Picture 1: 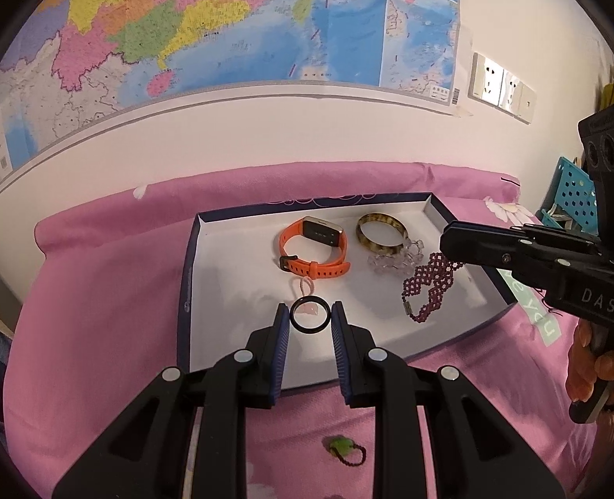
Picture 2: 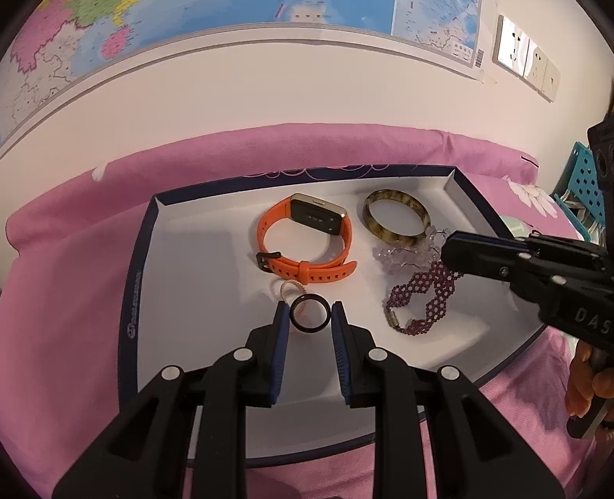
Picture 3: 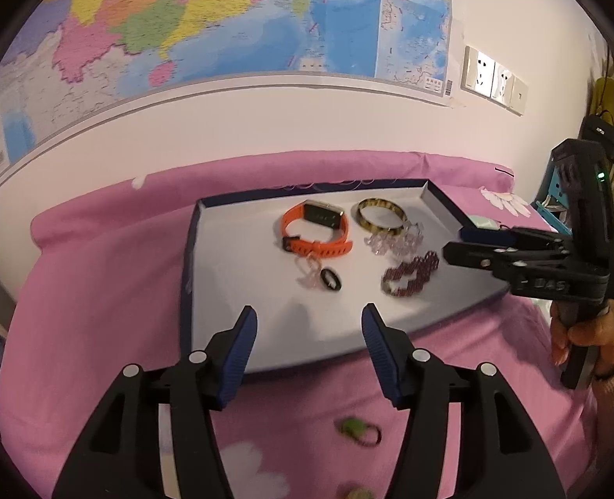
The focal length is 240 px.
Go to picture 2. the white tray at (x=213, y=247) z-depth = 7 inches
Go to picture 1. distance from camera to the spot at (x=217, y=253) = 9 inches
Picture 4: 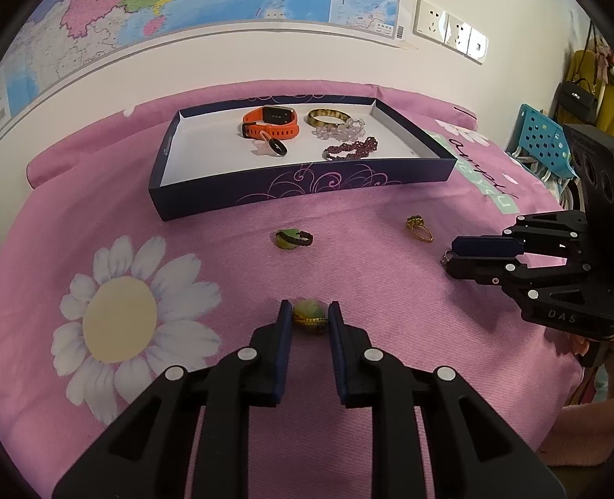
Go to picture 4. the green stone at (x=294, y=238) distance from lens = 6 inches
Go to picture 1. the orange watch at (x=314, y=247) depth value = 10 inches
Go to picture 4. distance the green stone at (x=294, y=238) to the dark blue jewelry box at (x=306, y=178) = 2 inches
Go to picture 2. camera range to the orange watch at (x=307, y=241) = 7 inches
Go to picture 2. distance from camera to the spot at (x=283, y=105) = 8 inches
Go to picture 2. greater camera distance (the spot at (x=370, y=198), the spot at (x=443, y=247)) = the spot at (x=370, y=198)
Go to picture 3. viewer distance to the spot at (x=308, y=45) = 8 inches
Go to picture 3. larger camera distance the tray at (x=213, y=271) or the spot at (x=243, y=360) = the tray at (x=213, y=271)
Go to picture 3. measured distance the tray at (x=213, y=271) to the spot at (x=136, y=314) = 3 inches
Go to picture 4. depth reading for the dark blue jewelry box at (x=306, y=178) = 7 inches
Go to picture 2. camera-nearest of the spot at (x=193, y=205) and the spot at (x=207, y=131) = the spot at (x=193, y=205)
